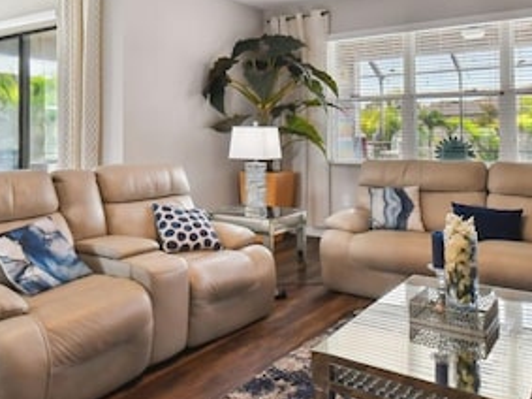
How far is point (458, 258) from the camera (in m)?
2.082
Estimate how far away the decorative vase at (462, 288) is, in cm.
209.0
